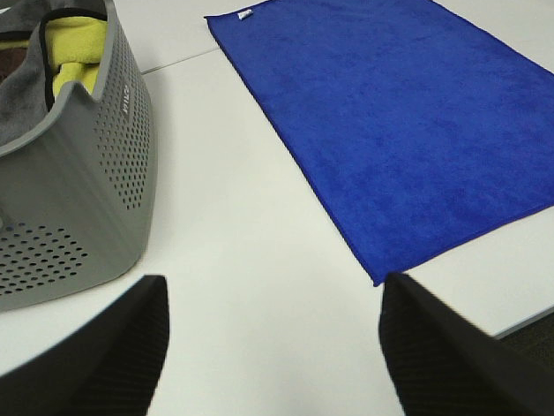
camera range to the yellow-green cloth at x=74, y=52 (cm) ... 49.3
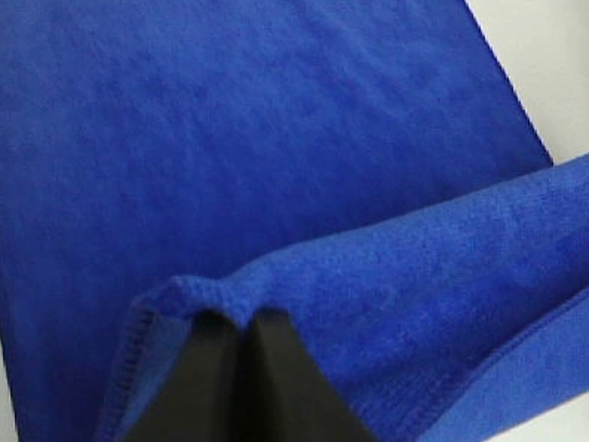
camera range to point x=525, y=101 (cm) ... 49.6
